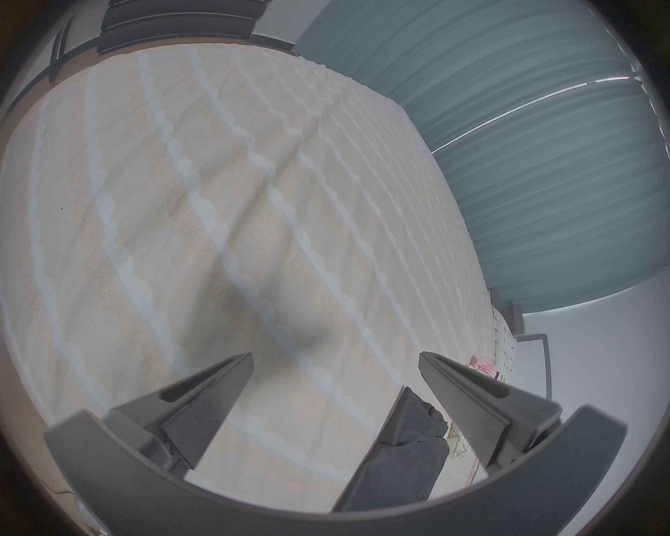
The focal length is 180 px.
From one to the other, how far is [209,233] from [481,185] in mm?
1558

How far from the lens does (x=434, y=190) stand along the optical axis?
60.9 centimetres

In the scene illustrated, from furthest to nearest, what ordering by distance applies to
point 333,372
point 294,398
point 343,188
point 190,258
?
1. point 343,188
2. point 333,372
3. point 294,398
4. point 190,258

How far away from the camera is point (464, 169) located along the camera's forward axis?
101.6 centimetres

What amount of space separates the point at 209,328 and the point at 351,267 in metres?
0.16

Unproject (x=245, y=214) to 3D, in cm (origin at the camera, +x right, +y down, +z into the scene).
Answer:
(-8.0, -4.9, 15.0)

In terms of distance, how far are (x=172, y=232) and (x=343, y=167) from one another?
24.2 cm

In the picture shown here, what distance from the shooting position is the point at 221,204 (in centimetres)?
13.8

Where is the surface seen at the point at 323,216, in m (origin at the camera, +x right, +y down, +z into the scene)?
(-0.012, -0.061, 0.210)

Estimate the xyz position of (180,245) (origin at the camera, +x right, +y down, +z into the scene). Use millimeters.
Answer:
(-116, -17, 112)

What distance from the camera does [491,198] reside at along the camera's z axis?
100.2 cm

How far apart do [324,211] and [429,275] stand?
0.29 m

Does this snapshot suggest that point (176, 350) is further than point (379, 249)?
No

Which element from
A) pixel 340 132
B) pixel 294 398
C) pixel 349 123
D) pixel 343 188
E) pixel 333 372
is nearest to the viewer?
pixel 294 398

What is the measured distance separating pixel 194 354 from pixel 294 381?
87 millimetres

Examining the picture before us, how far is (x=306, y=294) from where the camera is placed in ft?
0.57

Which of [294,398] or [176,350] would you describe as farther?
[294,398]

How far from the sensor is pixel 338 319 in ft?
0.63

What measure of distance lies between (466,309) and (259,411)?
0.67m

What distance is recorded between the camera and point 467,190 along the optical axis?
3.570 ft

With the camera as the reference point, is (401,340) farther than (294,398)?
Yes

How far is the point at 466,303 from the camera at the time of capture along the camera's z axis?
1.804ft

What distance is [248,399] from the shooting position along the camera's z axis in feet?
0.38
